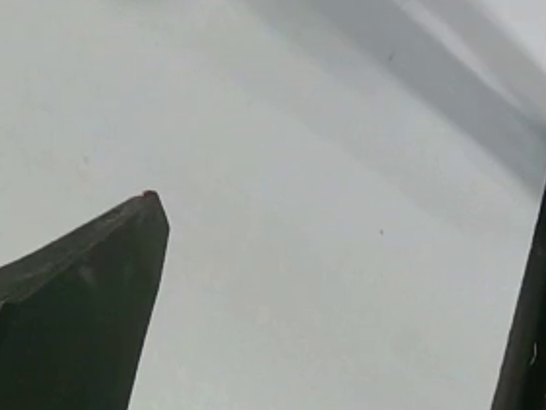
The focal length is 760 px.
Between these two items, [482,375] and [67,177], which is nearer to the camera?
[67,177]

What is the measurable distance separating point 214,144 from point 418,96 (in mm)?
176

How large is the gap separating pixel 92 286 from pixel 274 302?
0.315m

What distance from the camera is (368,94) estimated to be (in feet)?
1.707

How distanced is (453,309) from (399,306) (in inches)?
1.78

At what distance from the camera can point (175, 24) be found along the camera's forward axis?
0.462 meters

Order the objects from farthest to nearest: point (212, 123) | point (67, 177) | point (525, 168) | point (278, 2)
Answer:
point (525, 168) → point (278, 2) → point (212, 123) → point (67, 177)

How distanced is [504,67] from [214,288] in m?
0.332

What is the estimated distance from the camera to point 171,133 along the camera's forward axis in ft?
1.434

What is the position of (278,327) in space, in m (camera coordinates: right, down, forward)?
(0.005, 0.066, 0.429)

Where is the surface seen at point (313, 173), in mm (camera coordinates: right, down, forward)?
(26, -20, 475)

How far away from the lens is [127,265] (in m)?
0.136

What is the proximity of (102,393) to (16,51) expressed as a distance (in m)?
0.320

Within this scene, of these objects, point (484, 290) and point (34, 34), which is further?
point (484, 290)

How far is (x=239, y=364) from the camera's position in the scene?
411 mm

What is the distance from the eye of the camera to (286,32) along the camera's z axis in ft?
1.648

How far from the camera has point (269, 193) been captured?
1.491 feet

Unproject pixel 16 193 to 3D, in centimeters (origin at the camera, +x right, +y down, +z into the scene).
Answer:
(-12.1, -0.7, 38.6)

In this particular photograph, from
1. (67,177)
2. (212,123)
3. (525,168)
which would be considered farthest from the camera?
(525,168)

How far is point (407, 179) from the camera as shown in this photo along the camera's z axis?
0.511 m

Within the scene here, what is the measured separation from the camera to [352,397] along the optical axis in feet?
1.432

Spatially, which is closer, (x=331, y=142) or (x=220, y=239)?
(x=220, y=239)

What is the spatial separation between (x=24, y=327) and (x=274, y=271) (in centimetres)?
34.0
